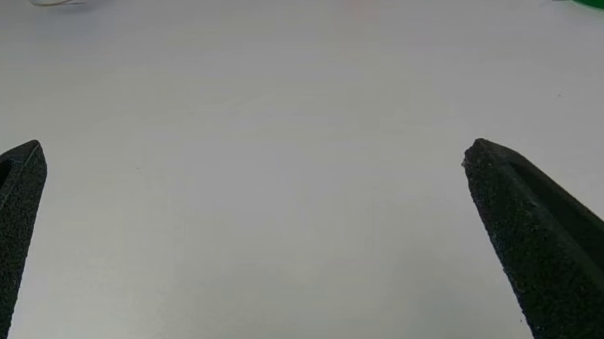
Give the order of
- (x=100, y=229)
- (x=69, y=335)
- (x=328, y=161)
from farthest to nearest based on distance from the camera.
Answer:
(x=328, y=161) → (x=100, y=229) → (x=69, y=335)

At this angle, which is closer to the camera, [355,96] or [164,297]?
[164,297]

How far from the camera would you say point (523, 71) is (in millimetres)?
404

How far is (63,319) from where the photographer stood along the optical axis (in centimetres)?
23.6

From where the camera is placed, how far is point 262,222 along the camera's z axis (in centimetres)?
28.7

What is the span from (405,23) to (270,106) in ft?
0.527

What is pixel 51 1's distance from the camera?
49.5 centimetres

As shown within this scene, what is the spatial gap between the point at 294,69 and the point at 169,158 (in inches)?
5.14

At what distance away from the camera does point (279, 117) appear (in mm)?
359

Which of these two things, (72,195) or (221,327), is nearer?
(221,327)

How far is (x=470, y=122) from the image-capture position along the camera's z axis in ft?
1.169

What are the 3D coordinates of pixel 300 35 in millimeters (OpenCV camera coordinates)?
(-3, -111, 448)

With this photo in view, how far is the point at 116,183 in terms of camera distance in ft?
1.007

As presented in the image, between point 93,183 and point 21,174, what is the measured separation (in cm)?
21.9

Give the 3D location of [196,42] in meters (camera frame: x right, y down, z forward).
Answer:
(-0.089, -0.106, 0.439)

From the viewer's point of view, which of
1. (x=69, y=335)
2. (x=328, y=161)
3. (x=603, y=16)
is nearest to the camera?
(x=69, y=335)

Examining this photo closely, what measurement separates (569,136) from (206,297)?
0.241 m

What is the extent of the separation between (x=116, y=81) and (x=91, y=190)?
4.87 inches

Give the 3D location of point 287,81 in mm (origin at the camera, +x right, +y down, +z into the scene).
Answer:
(-12, -64, 394)

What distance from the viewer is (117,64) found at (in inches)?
16.28

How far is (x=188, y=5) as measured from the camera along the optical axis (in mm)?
495

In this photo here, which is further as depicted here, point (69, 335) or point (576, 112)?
point (576, 112)

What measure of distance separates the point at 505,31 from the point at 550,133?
0.434 ft
